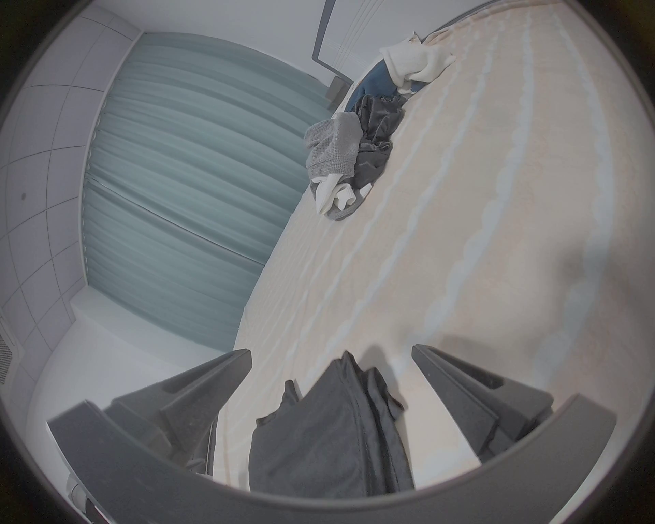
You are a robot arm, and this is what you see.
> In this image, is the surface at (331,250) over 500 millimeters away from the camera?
No
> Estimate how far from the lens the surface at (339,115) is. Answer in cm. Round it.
28
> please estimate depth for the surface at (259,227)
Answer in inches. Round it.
60
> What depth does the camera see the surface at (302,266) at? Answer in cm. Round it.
44
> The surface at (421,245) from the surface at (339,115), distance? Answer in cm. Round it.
31
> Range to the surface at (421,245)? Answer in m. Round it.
0.15
